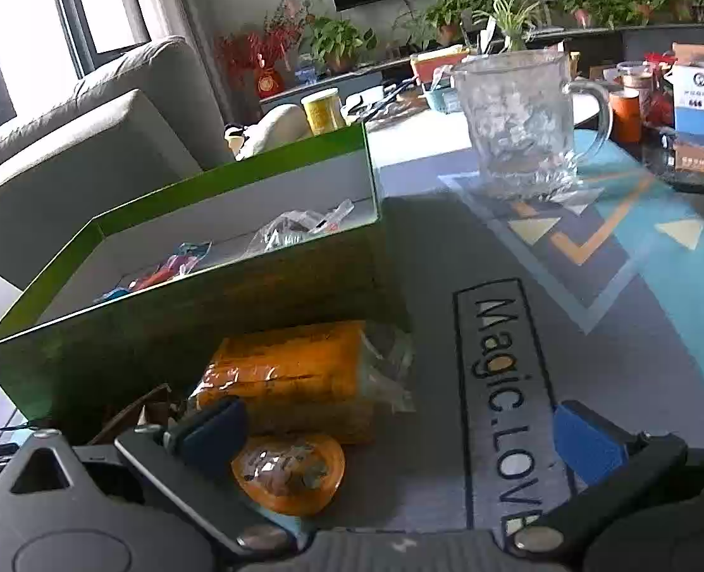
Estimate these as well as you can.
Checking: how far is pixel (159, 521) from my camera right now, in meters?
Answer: Pixel (159, 521) sits about 0.058 m away.
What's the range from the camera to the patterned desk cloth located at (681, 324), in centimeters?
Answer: Close to 17.3 cm.
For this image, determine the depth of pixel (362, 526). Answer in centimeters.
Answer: 14.9 cm, roughly.
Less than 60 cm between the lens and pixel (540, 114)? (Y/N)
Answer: Y.
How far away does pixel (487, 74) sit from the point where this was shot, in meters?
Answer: I'd estimate 0.269 m.
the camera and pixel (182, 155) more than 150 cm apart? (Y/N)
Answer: N.
